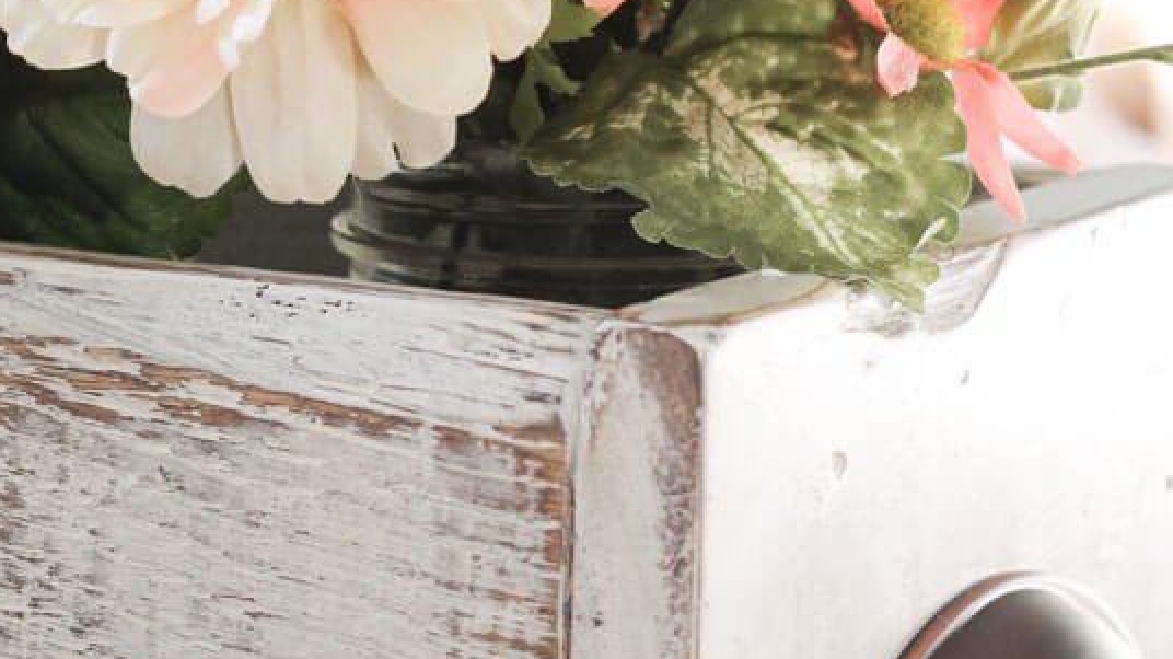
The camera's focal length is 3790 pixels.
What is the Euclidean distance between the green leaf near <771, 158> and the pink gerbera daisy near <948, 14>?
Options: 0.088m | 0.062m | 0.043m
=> 0.043m
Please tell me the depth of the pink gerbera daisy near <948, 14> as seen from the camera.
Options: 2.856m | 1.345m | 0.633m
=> 0.633m
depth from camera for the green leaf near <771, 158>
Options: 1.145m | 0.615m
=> 0.615m
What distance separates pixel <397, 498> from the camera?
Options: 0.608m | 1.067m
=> 0.608m
